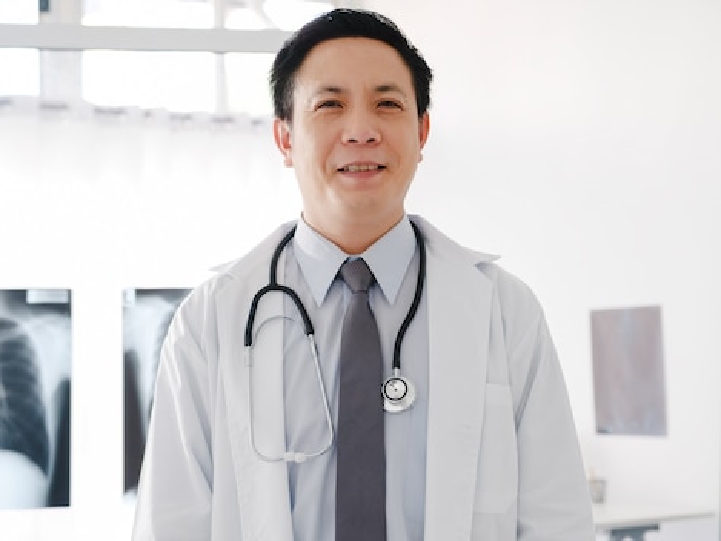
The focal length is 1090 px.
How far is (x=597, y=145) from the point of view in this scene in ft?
13.4

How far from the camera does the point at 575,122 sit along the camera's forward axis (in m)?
4.20

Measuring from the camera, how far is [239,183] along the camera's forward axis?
287cm

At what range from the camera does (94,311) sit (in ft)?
9.14

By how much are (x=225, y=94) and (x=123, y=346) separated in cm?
71

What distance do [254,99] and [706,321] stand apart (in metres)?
1.74

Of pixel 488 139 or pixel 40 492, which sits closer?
pixel 40 492

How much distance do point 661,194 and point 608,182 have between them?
279 mm

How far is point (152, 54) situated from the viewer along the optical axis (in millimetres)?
2863

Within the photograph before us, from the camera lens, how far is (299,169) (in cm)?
143

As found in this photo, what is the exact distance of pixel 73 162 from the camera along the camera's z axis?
9.33ft

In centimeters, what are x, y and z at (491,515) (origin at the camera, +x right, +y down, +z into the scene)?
(17, 31, 137)

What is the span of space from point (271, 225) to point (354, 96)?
1.49 meters

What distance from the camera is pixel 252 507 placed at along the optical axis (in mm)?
1353

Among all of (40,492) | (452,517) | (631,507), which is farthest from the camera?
(631,507)

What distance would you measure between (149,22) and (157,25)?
16 centimetres

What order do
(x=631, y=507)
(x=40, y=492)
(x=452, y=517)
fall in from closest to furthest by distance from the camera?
(x=452, y=517) → (x=40, y=492) → (x=631, y=507)

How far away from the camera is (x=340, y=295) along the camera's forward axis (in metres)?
1.48

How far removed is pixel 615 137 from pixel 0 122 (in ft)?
7.29

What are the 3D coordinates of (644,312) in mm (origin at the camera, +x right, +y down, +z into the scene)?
(1029, 153, 3899)

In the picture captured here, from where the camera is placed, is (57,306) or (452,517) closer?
(452,517)

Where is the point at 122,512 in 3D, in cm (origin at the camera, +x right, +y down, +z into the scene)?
(-59, 60, 272)
